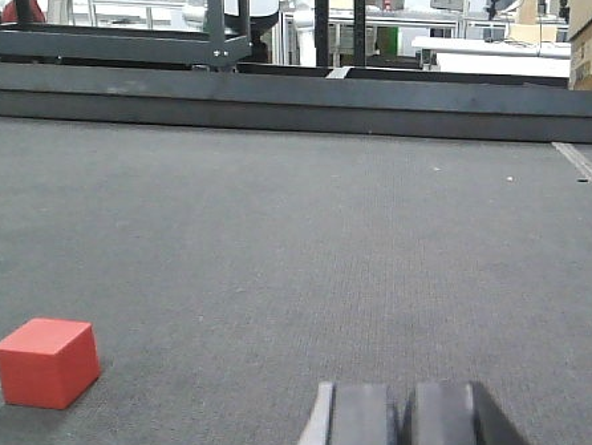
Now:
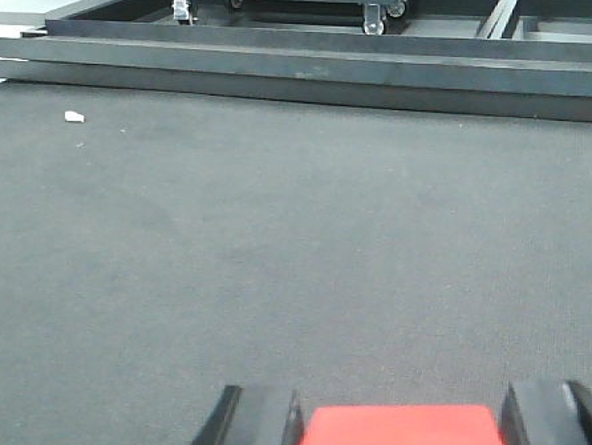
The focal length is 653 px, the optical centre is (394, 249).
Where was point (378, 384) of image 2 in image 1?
[195, 332]
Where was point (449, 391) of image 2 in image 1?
[284, 332]
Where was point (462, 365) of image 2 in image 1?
[300, 310]
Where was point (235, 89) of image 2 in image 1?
[35, 108]
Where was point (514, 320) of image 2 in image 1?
[358, 272]
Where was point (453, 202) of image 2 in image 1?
[287, 189]
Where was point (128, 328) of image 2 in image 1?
out of view
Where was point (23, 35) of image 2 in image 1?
out of view
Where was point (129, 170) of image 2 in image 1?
out of view
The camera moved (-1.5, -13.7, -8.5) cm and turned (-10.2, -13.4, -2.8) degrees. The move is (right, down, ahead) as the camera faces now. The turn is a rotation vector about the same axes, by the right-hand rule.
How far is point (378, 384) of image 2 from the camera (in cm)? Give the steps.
Match in image 1: (195, 332)
Lens distortion: small
Corrected for the turn = (195, 332) rotated by (10.2, 13.4, 2.8) degrees = (354, 208)
Parallax in y = 208 - 384 = -176 px
Pixels from centre = 208 - 249 = -41 px
Depth = (focal length * move down - pixels from centre * move ahead) / parallax = (653 * (-13.7) - (-41) * (-8.5)) / (-176) = (-8946.1 - 348.5) / (-176) = -9294.6 / (-176) = 52.8 cm
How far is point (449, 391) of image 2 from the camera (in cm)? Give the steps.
Match in image 1: (284, 332)
Lens distortion: small
Corrected for the turn = (284, 332) rotated by (10.2, 13.4, 2.8) degrees = (437, 213)
Parallax in y = 213 - 391 = -178 px
Pixels from centre = 213 - 249 = -36 px
Depth = (focal length * move down - pixels from centre * move ahead) / parallax = (653 * (-13.7) - (-36) * (-8.5)) / (-178) = (-8946.1 - 306) / (-178) = -9252.1 / (-178) = 52.0 cm
